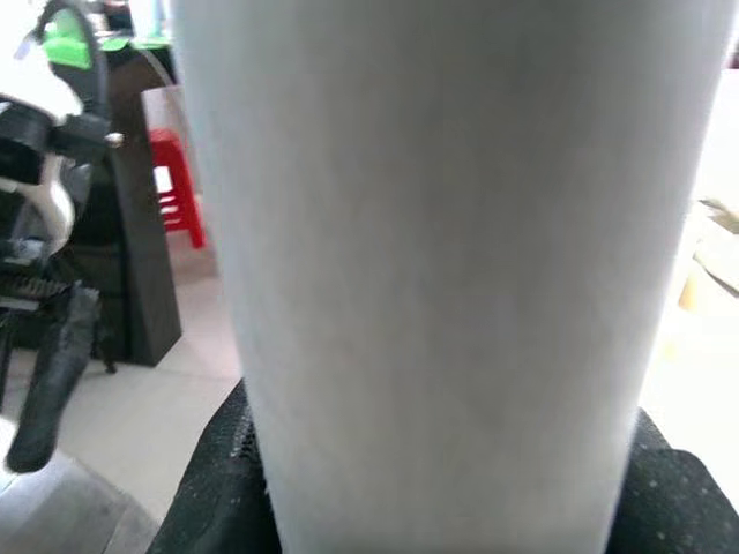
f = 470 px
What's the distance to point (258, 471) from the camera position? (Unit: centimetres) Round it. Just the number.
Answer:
6
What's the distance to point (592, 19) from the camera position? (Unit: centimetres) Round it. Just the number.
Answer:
4
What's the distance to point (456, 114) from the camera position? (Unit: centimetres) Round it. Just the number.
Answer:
4
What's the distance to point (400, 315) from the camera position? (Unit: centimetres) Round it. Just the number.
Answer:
5
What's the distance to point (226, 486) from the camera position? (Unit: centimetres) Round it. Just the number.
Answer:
6
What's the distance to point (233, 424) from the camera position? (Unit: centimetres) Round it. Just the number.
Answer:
7
